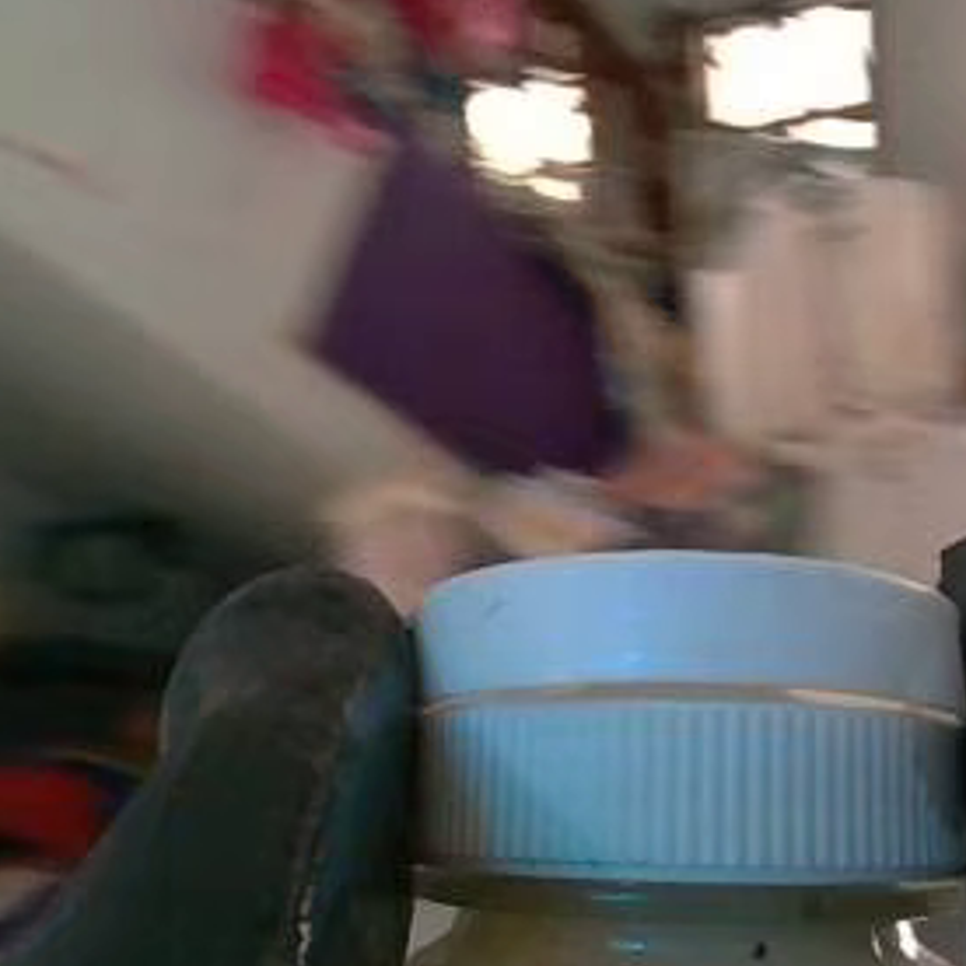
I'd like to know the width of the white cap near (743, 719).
The white cap near (743, 719): about 1.9 cm.
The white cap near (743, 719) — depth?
Its depth is about 8.0 cm.
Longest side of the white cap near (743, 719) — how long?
Around 3.3 cm, longest side.
